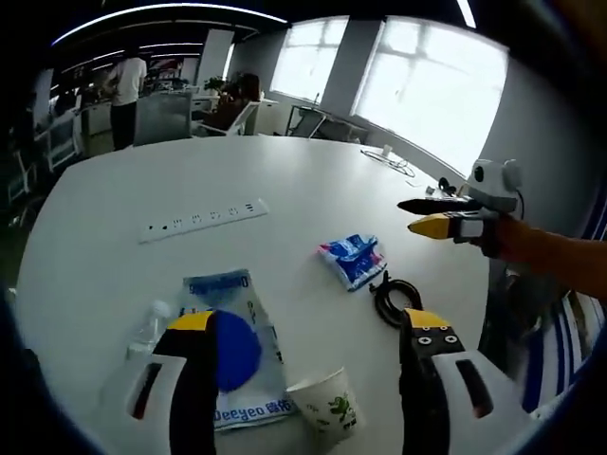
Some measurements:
> camera distance: the spot at pixel [279, 113] less than the spot at pixel [321, 291]?
No.
> What's the distance from my viewpoint to the spot at pixel [282, 118]? No need to be exact. Reply in plain English.
Looks like 3.2 m.
> So is the spot at pixel [349, 373] further from the camera than 0.1 m, would you say?
Yes.
> Compute the norm of the vector from the spot at pixel [279, 113] to the spot at pixel [349, 373]. No need to be exact. Reply in plain English.
It's about 3.7 m.
